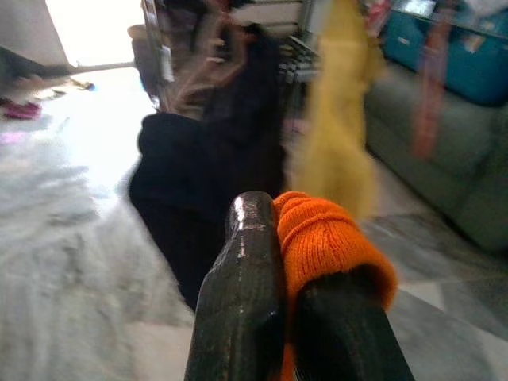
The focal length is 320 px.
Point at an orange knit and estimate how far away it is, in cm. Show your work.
Location: (321, 240)
Edges: (283, 259), (375, 248)
Size in the image = sqrt((375 - 283)^2 + (259 - 248)^2) = 93 px
Actual size ≈ 1.8 cm
Depth = focal length * actual size / size in the image = 320 * 1.8 / 93 = 6.2 cm
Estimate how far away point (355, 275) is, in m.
0.061
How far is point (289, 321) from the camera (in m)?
0.063
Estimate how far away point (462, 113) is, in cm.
94.8
